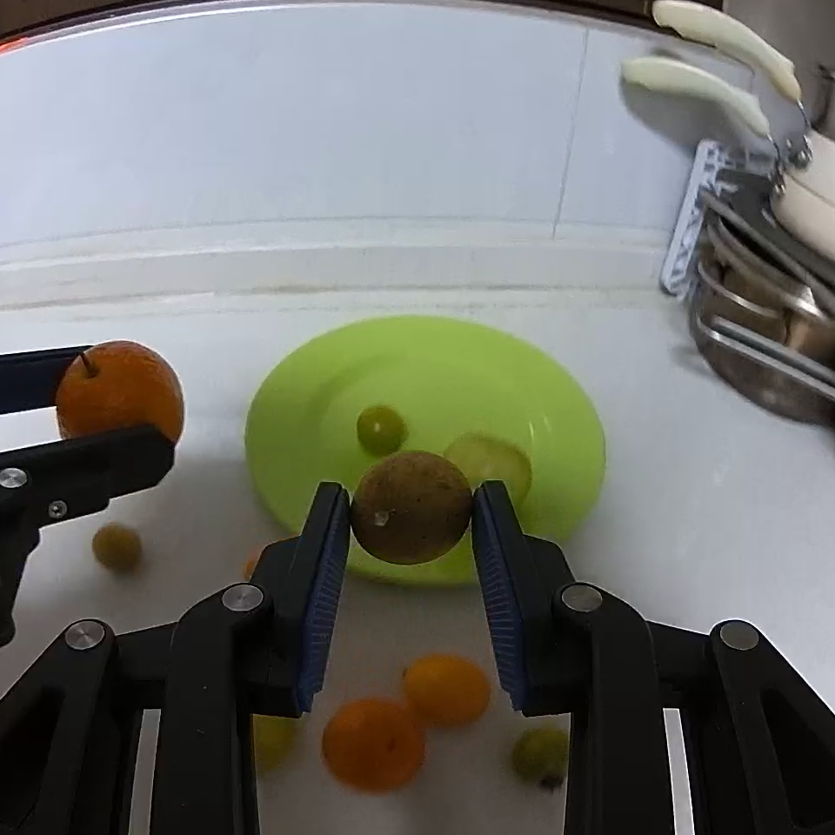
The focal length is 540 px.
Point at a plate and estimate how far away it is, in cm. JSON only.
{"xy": [308, 381], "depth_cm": 35.3}
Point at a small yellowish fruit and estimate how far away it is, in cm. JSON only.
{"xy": [118, 546], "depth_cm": 23.5}
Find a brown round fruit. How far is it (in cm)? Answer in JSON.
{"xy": [412, 507], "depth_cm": 10.9}
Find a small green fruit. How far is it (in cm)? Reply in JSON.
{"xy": [540, 752], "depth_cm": 16.8}
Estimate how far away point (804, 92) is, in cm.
30.3
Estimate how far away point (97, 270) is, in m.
0.426
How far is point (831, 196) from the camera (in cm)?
28.5
